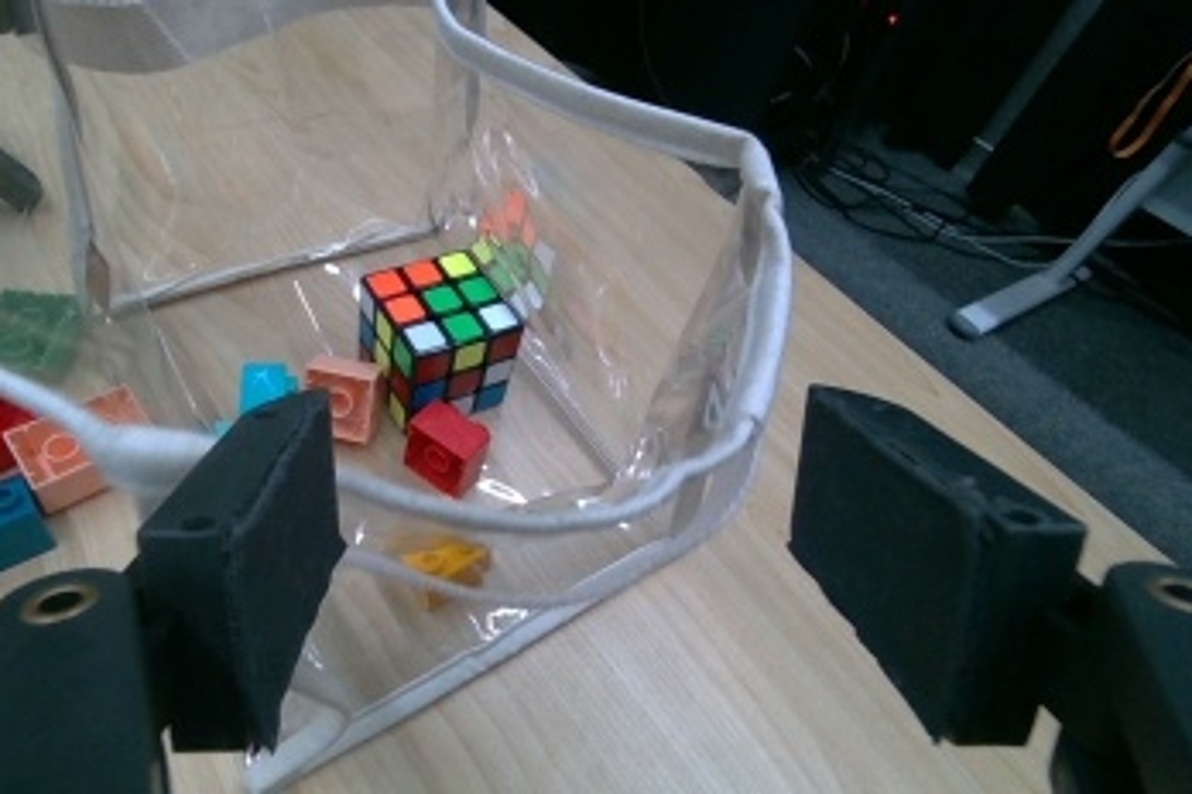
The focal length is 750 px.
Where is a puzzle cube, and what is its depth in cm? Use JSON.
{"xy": [440, 323], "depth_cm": 32.7}
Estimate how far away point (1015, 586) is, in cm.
6.6
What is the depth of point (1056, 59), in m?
1.769
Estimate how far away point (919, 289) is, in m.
1.636
